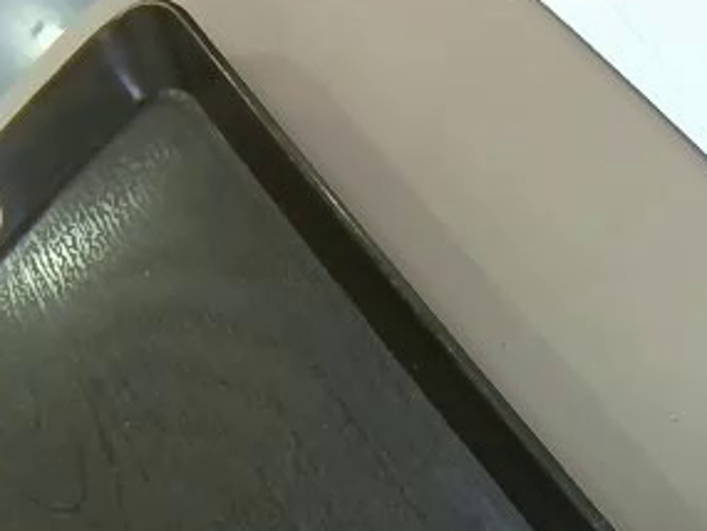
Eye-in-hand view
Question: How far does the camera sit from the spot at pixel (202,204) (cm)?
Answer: 29.5

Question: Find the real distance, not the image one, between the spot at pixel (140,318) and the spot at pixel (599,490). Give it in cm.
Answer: 15.7

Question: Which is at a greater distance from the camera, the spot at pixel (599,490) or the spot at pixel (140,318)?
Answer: spot at pixel (140,318)

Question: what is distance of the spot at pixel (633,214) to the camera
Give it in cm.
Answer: 24.6

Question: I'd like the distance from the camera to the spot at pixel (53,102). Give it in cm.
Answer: 32.4

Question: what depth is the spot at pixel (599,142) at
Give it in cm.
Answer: 25.5

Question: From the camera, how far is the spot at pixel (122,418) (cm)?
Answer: 28.6

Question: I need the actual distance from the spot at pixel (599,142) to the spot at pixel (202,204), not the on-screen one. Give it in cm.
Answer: 12.9

